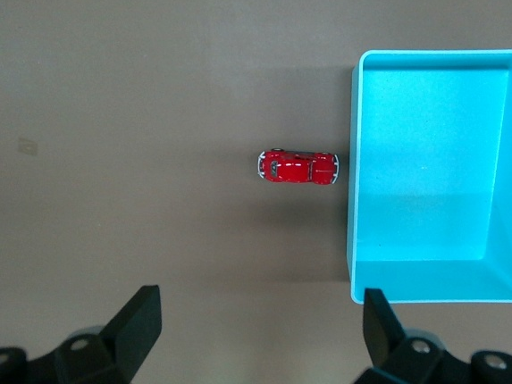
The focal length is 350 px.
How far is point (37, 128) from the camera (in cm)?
50.5
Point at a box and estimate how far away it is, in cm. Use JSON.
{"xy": [352, 179], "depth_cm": 47.1}
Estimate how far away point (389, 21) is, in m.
0.468
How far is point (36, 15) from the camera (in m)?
0.471
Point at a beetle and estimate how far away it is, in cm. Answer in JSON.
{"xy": [298, 166], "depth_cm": 47.3}
